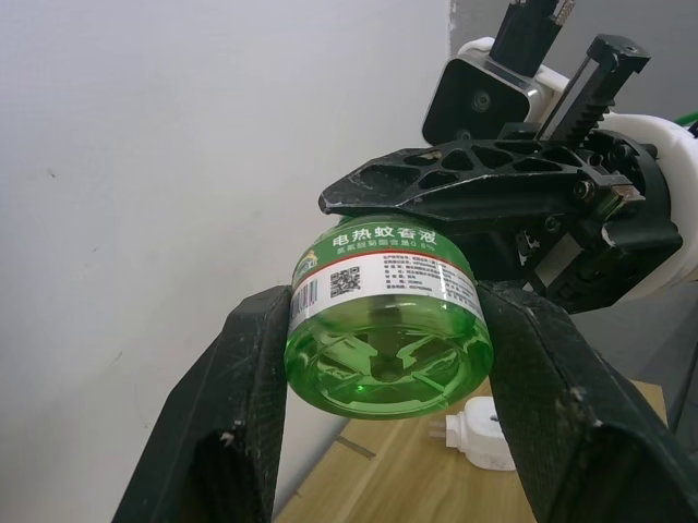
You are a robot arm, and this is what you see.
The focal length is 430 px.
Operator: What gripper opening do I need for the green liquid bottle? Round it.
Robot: 0.04 m
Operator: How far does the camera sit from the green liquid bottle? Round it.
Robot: 0.08 m
